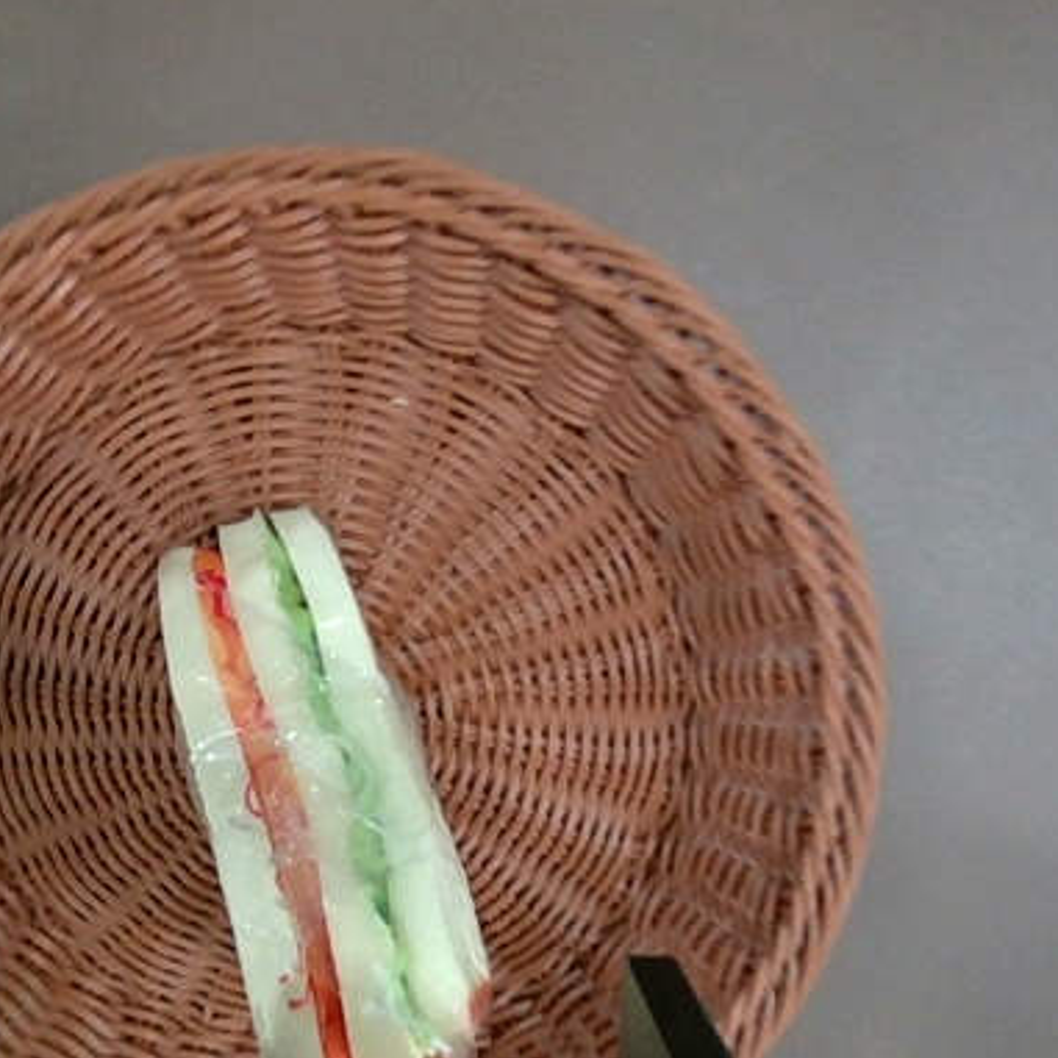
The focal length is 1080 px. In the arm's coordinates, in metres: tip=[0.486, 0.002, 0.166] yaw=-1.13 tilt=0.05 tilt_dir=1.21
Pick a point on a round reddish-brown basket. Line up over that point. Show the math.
Round reddish-brown basket: pixel (587, 517)
Where the gripper would land: (348, 826)
Offset right in the image ≈ 0.062 m
Offset up in the image ≈ 0.065 m
Image right, in the arm's axes = (cos(yaw), sin(yaw)) = (cos(-1.13), sin(-1.13)) = (0.427, -0.904)
Image up, in the arm's axes = (-sin(yaw), cos(yaw)) = (0.904, 0.427)
Move = offset right × image right + offset up × image up = 0.062 × (0.427, -0.904) + 0.065 × (0.904, 0.427) = (0.085, -0.028) m
New position = tip + move = (0.486, 0.002) + (0.085, -0.028) = (0.571, -0.026) m
Distance to move = √(0.085² + (-0.028)²) = 0.089 m
Lined up before the move (within 0.02 m)? 0.089 ≥ 0.02, so no
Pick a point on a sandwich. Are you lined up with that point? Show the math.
Sandwich: pixel (365, 967)
Where the gripper would land: (348, 826)
Offset right in the image ≈ 0.005 m
Offset up in the image ≈ -0.022 m
Image right, in the arm's axes = (cos(yaw), sin(yaw)) = (cos(-1.13), sin(-1.13)) = (0.427, -0.904)
Image up, in the arm's axes = (-sin(yaw), cos(yaw)) = (0.904, 0.427)
Move = offset right × image right + offset up × image up = 0.005 × (0.427, -0.904) + (-0.022) × (0.904, 0.427) = (-0.018, -0.014) m
New position = tip + move = (0.486, 0.002) + (-0.018, -0.014) = (0.468, -0.012) m
Distance to move = √((-0.018)² + (-0.014)²) = 0.023 m
Lined up (within 0.02 m)? 0.023 ≥ 0.02, so no
